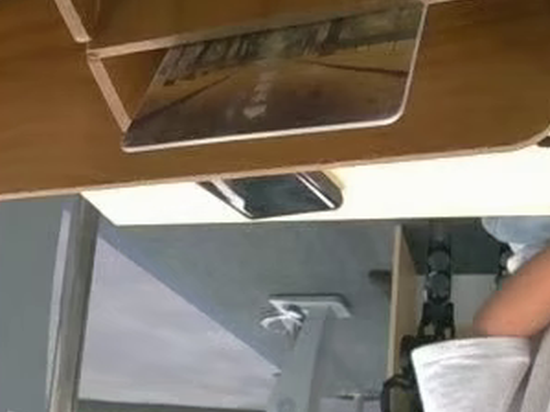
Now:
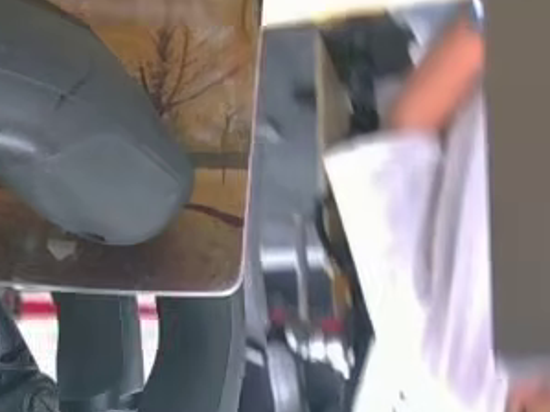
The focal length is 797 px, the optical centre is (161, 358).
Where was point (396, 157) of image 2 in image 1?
[482, 355]
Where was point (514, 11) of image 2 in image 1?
out of view
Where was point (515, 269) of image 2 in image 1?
out of view
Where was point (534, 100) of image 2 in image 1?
out of view
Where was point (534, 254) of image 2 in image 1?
out of view
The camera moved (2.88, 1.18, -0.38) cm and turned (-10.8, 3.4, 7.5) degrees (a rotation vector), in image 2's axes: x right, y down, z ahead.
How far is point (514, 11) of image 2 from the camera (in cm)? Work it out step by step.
Match in image 1: out of view, so can't triangulate
Depth by eye ≈ 27.4 cm
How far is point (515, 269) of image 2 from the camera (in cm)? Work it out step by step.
Match in image 1: out of view, so can't triangulate
Depth by eye ≈ 24.5 cm
